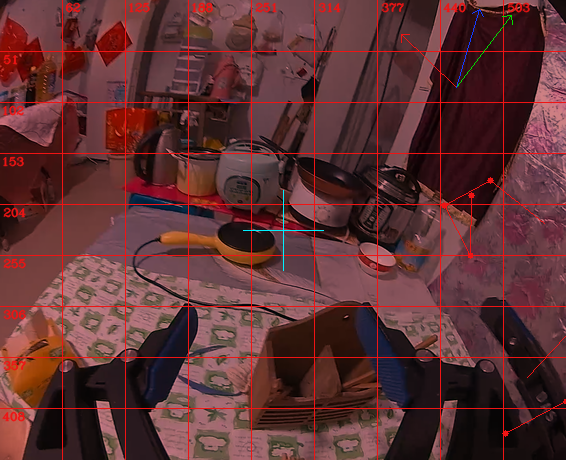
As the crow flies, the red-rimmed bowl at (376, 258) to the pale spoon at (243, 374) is 514 mm.
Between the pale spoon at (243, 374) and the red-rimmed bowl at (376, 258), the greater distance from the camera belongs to the red-rimmed bowl.
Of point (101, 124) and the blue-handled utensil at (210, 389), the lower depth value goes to the blue-handled utensil at (210, 389).
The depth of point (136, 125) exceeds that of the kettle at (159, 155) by 626 mm.
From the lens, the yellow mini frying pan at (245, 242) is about 581 mm away.
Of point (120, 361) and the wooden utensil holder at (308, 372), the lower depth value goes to point (120, 361).
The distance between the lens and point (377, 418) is 272 mm.
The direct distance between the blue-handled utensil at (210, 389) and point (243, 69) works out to 2182 mm.
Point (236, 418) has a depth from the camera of 242 mm.
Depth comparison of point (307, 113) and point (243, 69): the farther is point (307, 113).
